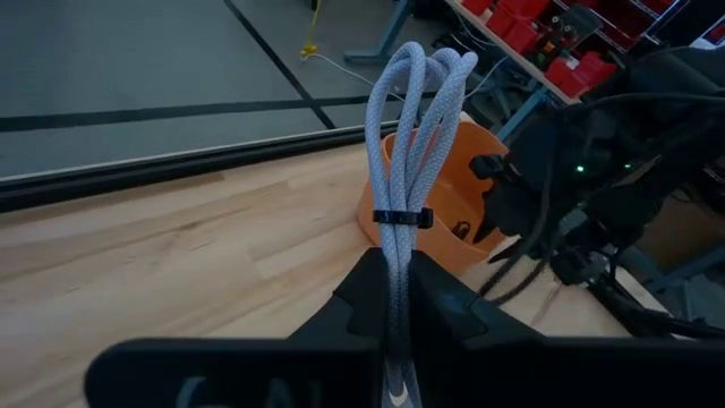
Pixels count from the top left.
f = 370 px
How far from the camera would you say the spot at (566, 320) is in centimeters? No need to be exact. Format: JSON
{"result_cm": 59}
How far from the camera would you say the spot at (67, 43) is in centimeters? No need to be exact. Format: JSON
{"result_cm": 171}
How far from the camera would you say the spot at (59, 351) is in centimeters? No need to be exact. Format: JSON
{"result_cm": 28}
